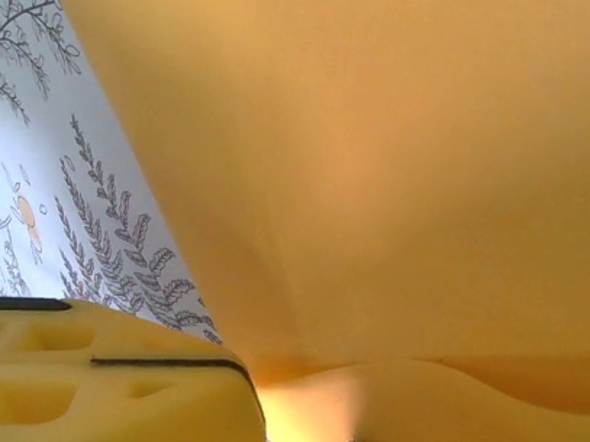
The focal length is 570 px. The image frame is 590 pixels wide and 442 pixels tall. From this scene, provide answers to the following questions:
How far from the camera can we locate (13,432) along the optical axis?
63 millimetres

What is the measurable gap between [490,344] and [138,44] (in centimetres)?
7.6

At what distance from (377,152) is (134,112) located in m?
0.061

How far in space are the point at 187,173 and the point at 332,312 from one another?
3.8 cm

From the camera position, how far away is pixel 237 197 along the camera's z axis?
0.304 ft

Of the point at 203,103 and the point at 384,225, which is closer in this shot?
the point at 384,225

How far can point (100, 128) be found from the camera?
0.417 ft

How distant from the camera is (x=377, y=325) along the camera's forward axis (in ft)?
0.251

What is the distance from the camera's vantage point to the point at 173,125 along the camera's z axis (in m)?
0.101

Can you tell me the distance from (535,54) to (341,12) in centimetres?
2.4

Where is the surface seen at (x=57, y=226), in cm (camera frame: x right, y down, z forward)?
(-7.1, 0.2, 17.6)

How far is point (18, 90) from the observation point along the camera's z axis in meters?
0.160

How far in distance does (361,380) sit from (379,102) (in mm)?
41

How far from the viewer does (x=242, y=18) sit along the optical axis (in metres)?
0.078

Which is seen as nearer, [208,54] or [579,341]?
[579,341]

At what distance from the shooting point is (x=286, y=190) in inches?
3.25

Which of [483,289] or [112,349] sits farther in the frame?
[112,349]

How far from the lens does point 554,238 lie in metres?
0.052

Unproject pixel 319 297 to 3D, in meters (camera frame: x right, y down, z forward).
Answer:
(0.004, 0.012, 0.085)

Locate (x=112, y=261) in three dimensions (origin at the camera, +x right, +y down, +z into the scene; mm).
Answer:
(-46, 11, 148)
